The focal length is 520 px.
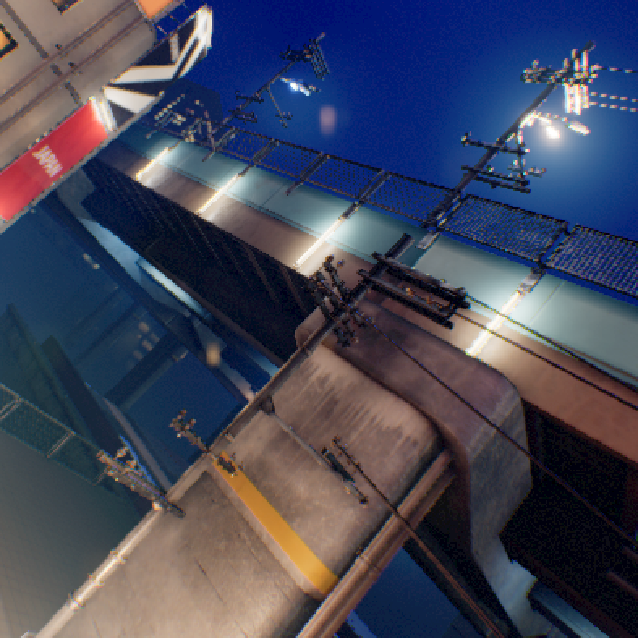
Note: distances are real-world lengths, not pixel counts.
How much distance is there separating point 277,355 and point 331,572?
8540 mm

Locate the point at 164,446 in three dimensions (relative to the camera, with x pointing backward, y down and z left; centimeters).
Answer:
(-3888, 925, 1165)

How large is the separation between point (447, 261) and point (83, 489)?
48.2 feet

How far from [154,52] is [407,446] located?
13171mm

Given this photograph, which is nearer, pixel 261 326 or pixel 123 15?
pixel 123 15

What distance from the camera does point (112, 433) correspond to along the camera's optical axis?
24085 millimetres

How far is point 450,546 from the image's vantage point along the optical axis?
12796 millimetres

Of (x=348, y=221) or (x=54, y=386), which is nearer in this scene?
(x=348, y=221)

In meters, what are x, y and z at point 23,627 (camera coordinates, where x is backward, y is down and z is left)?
(-10.08, 5.80, 5.66)

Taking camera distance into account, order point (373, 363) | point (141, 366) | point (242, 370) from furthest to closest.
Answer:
point (141, 366), point (242, 370), point (373, 363)

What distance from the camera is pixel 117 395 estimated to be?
55842 millimetres

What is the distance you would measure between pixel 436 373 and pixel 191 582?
17.7ft

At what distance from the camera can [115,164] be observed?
69.8 ft

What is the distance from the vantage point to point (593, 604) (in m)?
10.8

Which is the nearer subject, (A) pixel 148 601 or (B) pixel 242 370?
(A) pixel 148 601

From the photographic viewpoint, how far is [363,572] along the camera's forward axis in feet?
28.9

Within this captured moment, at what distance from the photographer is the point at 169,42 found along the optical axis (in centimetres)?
1471

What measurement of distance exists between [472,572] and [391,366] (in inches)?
270

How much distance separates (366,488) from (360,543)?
85cm

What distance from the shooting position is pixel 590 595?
10.8 m

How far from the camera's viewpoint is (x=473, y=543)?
1103 cm

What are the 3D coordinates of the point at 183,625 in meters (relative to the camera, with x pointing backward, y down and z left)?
(-8.71, 4.80, 2.21)

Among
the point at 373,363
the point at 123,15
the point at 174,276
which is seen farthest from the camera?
the point at 174,276
